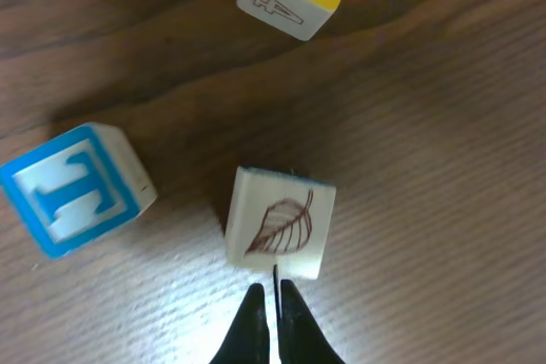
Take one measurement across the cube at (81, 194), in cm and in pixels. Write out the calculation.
True size ≈ 3.0 cm
Endpoints: (52, 139), (102, 234)
Size in the image = sqrt((102 - 52)^2 + (234 - 139)^2) = 107 px
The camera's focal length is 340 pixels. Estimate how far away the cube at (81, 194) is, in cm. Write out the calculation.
Depth = focal length * true size / size in the image = 340 * 3.0 / 107 = 9.5 cm
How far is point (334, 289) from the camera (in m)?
0.14
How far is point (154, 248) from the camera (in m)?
0.13
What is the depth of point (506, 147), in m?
0.15
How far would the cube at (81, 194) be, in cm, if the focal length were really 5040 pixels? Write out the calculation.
Depth = focal length * true size / size in the image = 5040 * 3.0 / 107 = 141.3 cm
